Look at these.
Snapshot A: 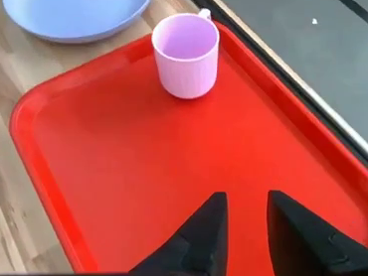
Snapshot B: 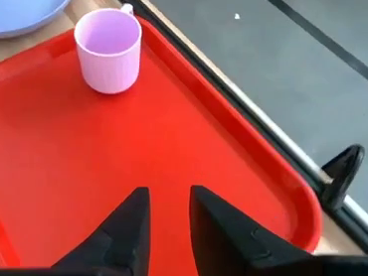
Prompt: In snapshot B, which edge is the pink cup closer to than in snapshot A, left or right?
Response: left

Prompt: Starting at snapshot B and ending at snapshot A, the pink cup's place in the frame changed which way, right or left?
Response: right

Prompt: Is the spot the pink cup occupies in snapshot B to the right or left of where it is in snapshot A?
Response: left

